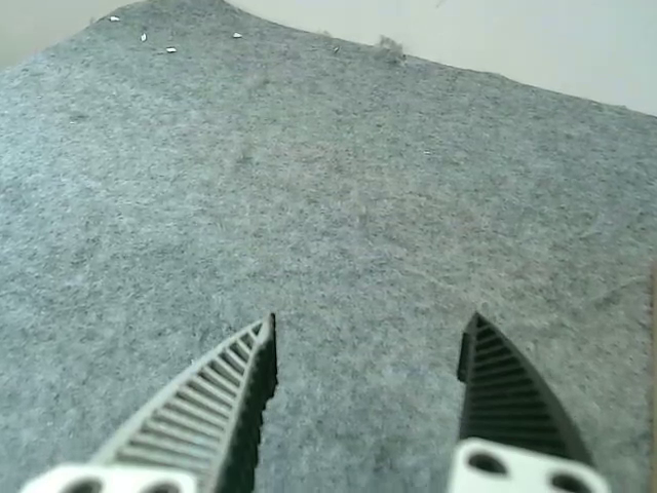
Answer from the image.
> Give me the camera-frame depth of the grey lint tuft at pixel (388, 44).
39.8 centimetres
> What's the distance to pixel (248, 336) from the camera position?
11.5 centimetres
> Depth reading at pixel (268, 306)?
22.5 centimetres
